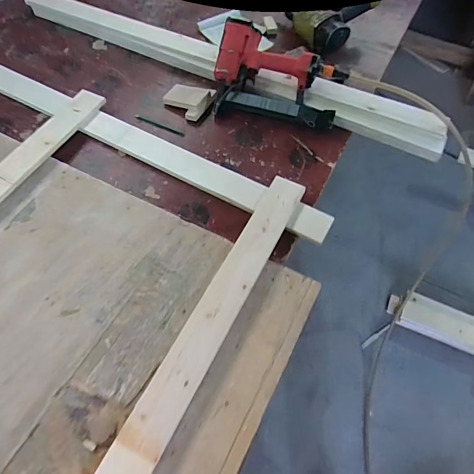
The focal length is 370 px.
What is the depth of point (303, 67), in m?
0.90
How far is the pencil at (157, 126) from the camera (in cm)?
93.8
